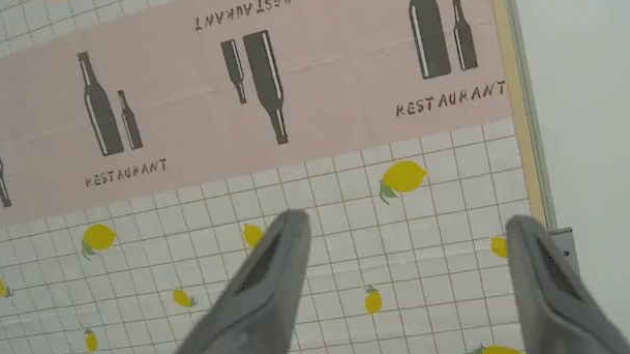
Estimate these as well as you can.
Q1. The spot at column 433, row 93 and the spot at column 334, row 341: which one is nearer to the camera?
A1. The spot at column 433, row 93

Q2. how far away is the spot at column 375, row 113 from the camera in this shot
A2. 80.8 cm

Q3. Depth reading at the spot at column 162, row 215?
A3. 96.9 cm

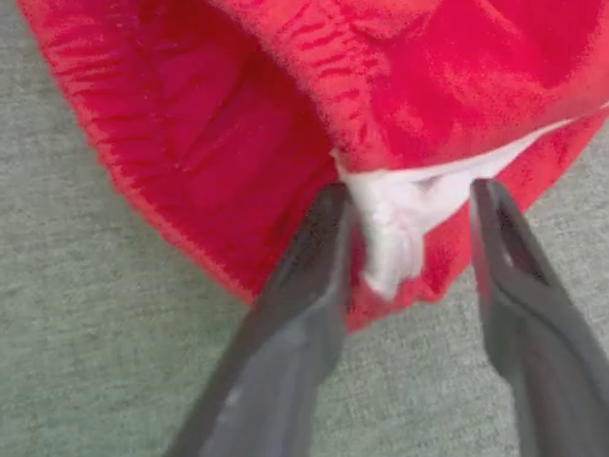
Q4. how far away is the spot at column 122, row 157 from the camera in this shot
A4. 12.3 cm

Q5. Depth reading at the spot at column 519, row 48?
A5. 13.5 cm

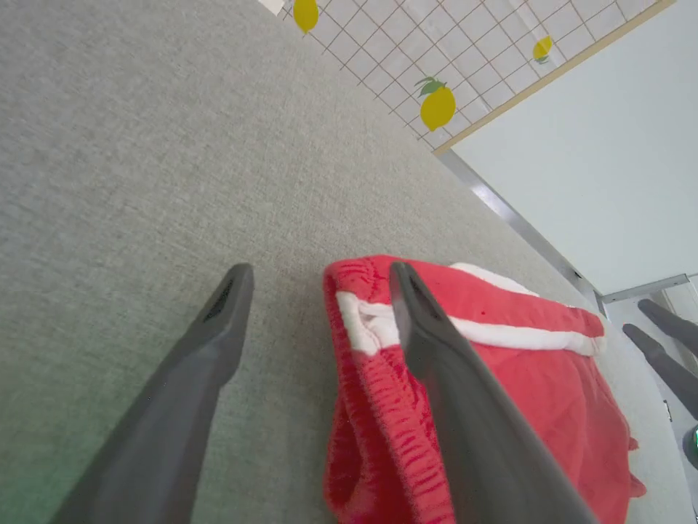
Q6. how far away is the spot at column 506, row 172 from the camera in this shot
A6. 112.3 cm

Q7. Depth reading at the spot at column 426, row 161?
A7. 30.5 cm

